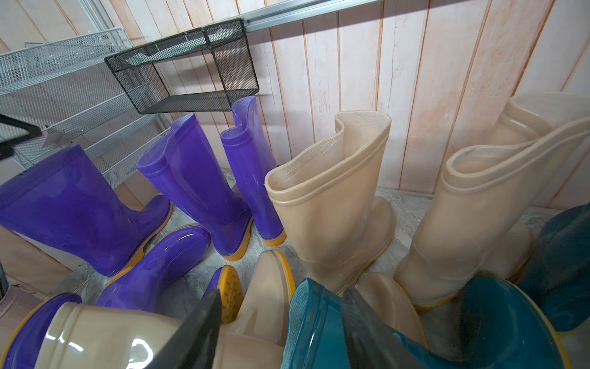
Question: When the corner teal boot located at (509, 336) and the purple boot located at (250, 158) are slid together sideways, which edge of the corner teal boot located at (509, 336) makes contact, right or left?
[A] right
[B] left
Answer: B

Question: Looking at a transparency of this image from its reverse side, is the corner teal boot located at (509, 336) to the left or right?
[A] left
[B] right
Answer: A

